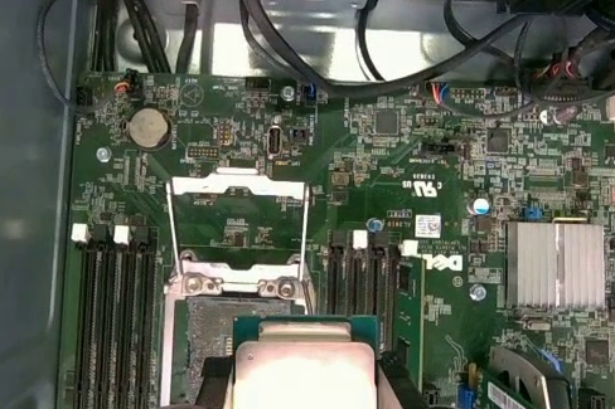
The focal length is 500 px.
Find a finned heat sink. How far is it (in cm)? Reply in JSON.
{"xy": [556, 263], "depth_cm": 24.4}
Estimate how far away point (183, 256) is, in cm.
25.3
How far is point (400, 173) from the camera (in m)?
0.26
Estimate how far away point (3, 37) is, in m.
0.20
